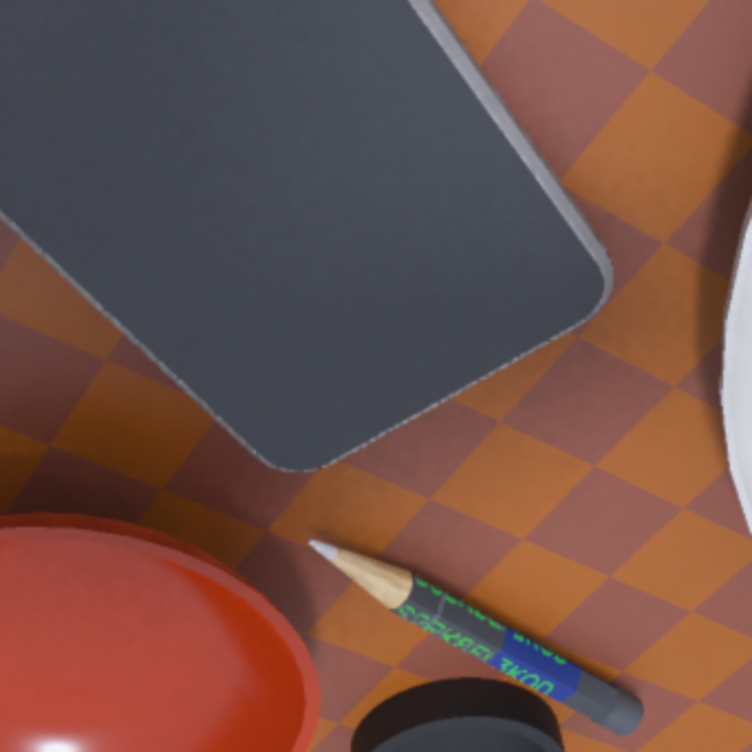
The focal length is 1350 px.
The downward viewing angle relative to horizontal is 50 deg.
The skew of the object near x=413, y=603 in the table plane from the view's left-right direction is 42 deg.
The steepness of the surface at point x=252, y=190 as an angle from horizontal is 0 deg.
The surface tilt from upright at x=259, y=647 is 45 deg.
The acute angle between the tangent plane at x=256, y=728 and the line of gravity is 38 deg.
